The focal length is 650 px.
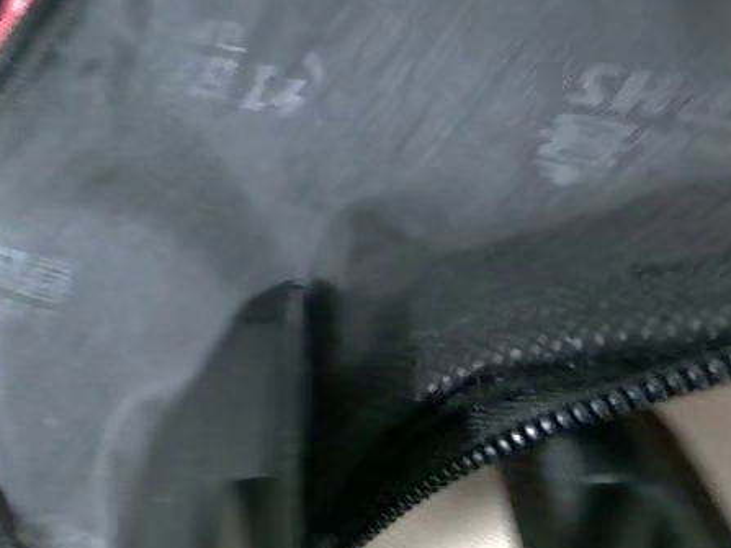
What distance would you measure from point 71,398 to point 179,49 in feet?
0.224

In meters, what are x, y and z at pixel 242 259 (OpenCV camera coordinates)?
(-0.021, -0.003, 0.107)

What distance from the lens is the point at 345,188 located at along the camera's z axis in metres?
0.103

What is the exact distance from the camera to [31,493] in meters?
0.116

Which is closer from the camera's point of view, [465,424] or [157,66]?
[465,424]

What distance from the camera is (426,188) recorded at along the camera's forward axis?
0.098m

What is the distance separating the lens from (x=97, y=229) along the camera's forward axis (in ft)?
0.389

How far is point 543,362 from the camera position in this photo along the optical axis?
2.73 inches

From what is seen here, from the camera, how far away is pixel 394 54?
0.339 feet

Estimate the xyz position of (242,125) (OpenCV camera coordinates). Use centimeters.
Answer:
(-2.2, -2.6, 11.2)

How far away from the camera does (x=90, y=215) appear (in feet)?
0.393

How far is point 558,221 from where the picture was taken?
0.087 m

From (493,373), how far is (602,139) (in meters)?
0.039

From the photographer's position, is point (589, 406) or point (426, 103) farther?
point (426, 103)

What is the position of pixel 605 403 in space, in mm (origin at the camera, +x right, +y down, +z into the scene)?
(23, 13, 66)

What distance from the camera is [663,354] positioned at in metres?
0.068

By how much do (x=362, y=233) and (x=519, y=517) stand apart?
47 mm

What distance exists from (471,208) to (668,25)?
0.121 feet

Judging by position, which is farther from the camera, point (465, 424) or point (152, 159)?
point (152, 159)

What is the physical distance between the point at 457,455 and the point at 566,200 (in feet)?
0.127

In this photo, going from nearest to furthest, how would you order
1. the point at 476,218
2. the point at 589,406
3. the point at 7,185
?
the point at 589,406 < the point at 476,218 < the point at 7,185

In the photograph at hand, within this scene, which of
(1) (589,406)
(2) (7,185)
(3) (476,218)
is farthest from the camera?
(2) (7,185)
